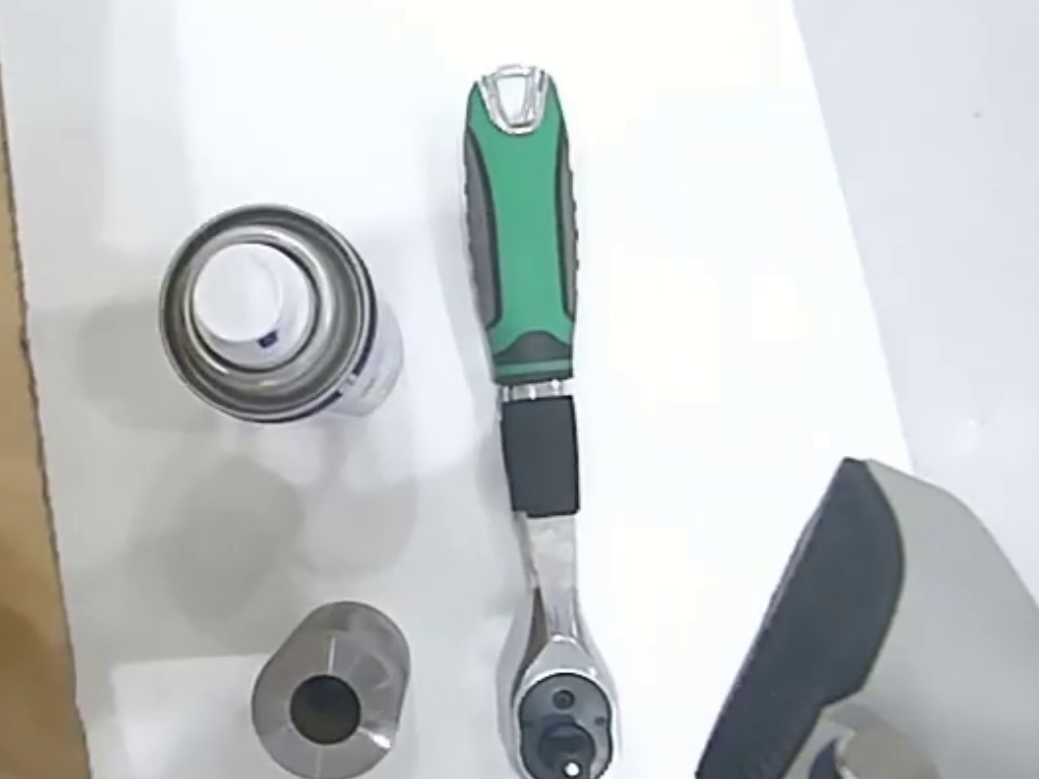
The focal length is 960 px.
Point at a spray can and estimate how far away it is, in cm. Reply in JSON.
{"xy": [278, 327], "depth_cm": 18.1}
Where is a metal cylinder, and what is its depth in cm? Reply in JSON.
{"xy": [331, 695], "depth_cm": 23.8}
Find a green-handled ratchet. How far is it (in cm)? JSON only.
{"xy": [524, 240], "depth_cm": 25.1}
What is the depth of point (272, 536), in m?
0.29
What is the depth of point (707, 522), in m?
0.28
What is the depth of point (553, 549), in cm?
26.7
